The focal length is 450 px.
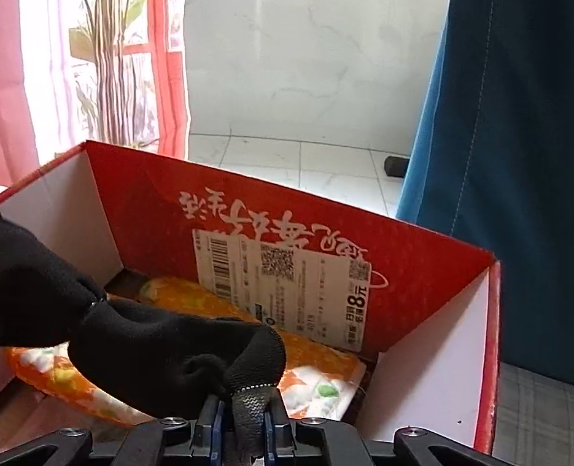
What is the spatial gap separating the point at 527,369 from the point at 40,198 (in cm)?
42.5

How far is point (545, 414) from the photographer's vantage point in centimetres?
31.4

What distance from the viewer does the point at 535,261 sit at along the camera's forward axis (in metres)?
0.32

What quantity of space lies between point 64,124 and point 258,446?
2.257ft

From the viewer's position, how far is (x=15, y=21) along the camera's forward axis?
50.2cm

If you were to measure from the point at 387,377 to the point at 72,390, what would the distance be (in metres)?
0.19

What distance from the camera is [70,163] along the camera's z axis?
0.32m

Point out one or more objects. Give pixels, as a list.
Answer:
- orange cloth (314, 361)

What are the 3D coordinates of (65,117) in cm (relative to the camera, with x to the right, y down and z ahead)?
(-34.6, -19.4, 65.7)

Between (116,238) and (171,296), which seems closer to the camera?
(171,296)

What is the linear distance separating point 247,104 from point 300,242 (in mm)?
1715

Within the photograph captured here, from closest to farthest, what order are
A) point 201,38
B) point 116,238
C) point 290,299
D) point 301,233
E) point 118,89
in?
point 301,233
point 290,299
point 116,238
point 118,89
point 201,38

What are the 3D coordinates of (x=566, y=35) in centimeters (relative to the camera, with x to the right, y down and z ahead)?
(18.1, -13.2, 23.6)

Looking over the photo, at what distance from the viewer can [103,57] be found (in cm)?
68.8

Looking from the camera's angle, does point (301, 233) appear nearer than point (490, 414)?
No

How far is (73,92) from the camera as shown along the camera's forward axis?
657mm

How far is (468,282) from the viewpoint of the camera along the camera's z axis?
26.2cm

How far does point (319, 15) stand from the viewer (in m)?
1.69
